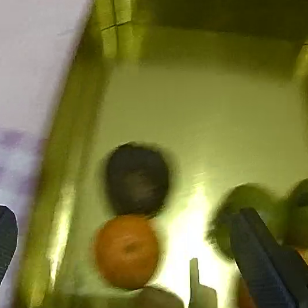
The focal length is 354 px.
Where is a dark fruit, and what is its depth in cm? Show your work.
Location: (138, 184)
Endpoints: (103, 178), (170, 181)
Size in the image = √((170 − 103)² + (181 − 178)²) = 67 px
Physical size ≈ 3.4 cm
Depth = focal length × physical size / size in the image = 354 × 3.4 / 67 = 18.0 cm
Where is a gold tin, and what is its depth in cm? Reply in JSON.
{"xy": [57, 187], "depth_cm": 18.2}
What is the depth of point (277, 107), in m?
0.22
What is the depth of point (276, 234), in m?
0.16
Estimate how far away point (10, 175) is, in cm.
20.7
